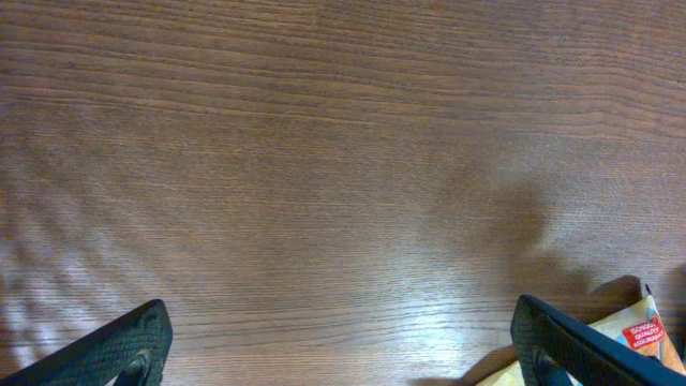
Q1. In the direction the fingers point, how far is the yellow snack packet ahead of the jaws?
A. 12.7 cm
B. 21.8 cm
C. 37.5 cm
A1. A

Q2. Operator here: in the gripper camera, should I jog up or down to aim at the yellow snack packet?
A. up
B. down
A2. B

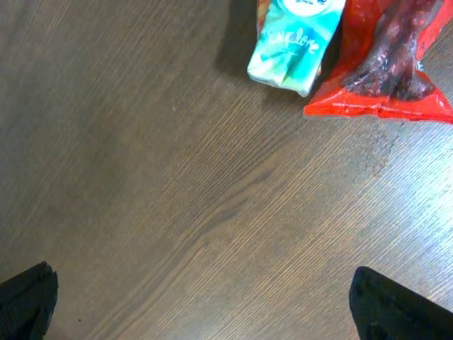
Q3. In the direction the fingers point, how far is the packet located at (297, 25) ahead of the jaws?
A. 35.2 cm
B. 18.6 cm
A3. B

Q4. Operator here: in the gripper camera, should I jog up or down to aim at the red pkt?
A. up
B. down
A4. A

